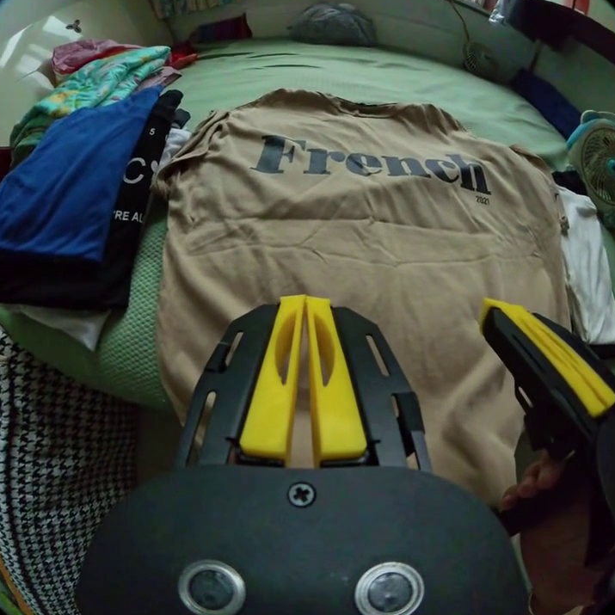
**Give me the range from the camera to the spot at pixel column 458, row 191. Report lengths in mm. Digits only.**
305

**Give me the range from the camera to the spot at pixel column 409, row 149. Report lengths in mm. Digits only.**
352

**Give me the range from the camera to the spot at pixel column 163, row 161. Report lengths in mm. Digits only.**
293

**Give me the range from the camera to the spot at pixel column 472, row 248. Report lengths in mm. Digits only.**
279

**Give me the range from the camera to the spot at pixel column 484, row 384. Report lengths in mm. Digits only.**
225

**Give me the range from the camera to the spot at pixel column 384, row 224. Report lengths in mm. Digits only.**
291

